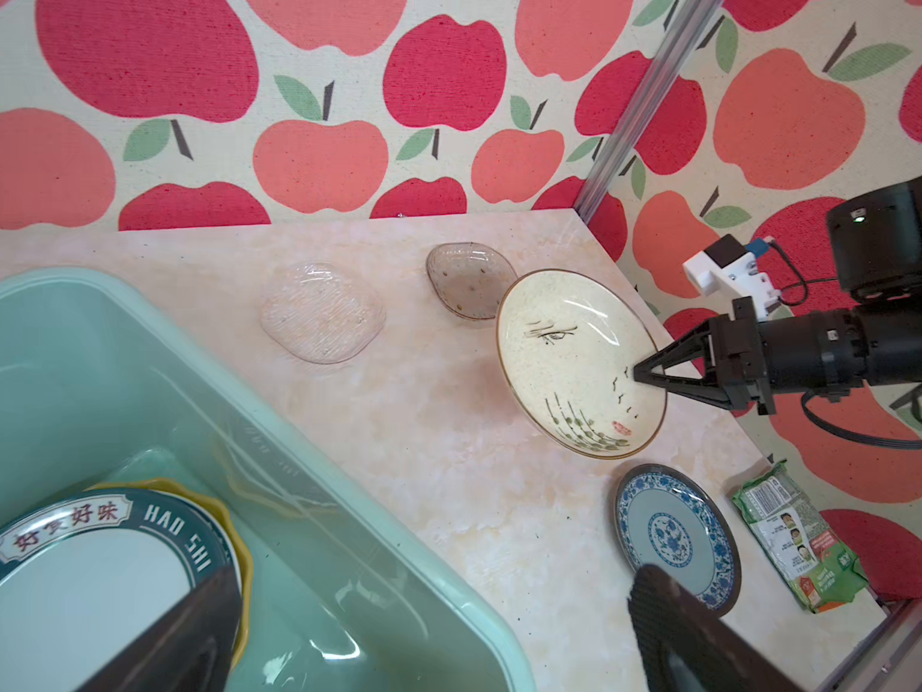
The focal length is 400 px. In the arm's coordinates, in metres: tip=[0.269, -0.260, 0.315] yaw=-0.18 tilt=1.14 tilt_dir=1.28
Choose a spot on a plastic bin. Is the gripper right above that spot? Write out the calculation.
Plastic bin: at (47, 388)
Spot straight below the gripper: (345, 659)
Gap right in the picture ≈ -0.219 m
Gap up in the picture ≈ 0.132 m
Picture right, in the arm's axes = (cos(yaw), sin(yaw)) = (cos(-0.18), sin(-0.18)) = (0.984, -0.179)
Picture up, in the arm's axes = (-sin(yaw), cos(yaw)) = (0.179, 0.984)
Move = gap right × picture right + gap up × picture up = -0.219 × (0.984, -0.179) + 0.132 × (0.179, 0.984) = (-0.192, 0.169) m
New position = tip + move = (0.269, -0.260) + (-0.192, 0.169) = (0.077, -0.091) m
Length of the move = √((-0.192)² + 0.169²) = 0.256 m
Lined up (within 0.02 m)? 0.256 ≥ 0.02, so no
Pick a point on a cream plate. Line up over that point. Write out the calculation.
Cream plate: at (575, 339)
Spot straight below the gripper: (345, 659)
Gap right in the picture ≈ 0.188 m
Gap up in the picture ≈ 0.239 m
Picture right, in the arm's axes = (cos(yaw), sin(yaw)) = (cos(-0.18), sin(-0.18)) = (0.984, -0.179)
Picture up, in the arm's axes = (-sin(yaw), cos(yaw)) = (0.179, 0.984)
Move = gap right × picture right + gap up × picture up = 0.188 × (0.984, -0.179) + 0.239 × (0.179, 0.984) = (0.228, 0.202) m
New position = tip + move = (0.269, -0.260) + (0.228, 0.202) = (0.497, -0.058) m
Length of the move = √(0.228² + 0.202²) = 0.305 m
Already lined up (within 0.02 m)? 0.305 ≥ 0.02, so no
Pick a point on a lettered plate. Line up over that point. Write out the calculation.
Lettered plate: at (59, 589)
Spot straight below the gripper: (345, 659)
Gap right in the picture ≈ -0.203 m
Gap up in the picture ≈ 0.036 m
Picture right, in the arm's axes = (cos(yaw), sin(yaw)) = (cos(-0.18), sin(-0.18)) = (0.984, -0.179)
Picture up, in the arm's axes = (-sin(yaw), cos(yaw)) = (0.179, 0.984)
Move = gap right × picture right + gap up × picture up = -0.203 × (0.984, -0.179) + 0.036 × (0.179, 0.984) = (-0.193, 0.072) m
New position = tip + move = (0.269, -0.260) + (-0.193, 0.072) = (0.076, -0.188) m
Length of the move = √((-0.193)² + 0.072²) = 0.206 m
Already lined up (within 0.02 m)? 0.206 ≥ 0.02, so no
